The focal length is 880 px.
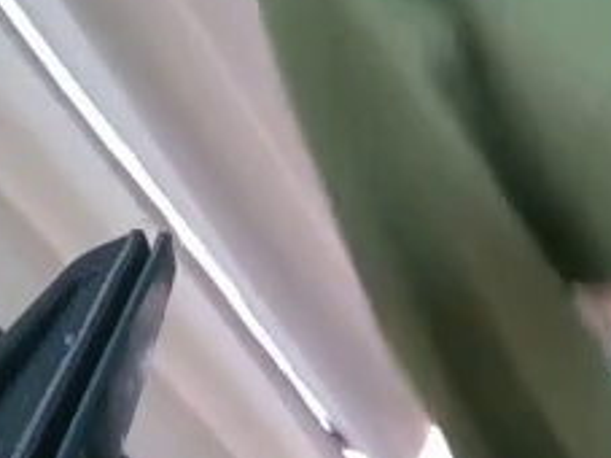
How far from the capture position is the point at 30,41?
0.672m

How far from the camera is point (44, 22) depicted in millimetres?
673

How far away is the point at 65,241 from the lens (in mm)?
772

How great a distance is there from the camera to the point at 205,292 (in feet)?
2.748

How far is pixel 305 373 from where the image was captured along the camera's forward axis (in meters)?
0.934
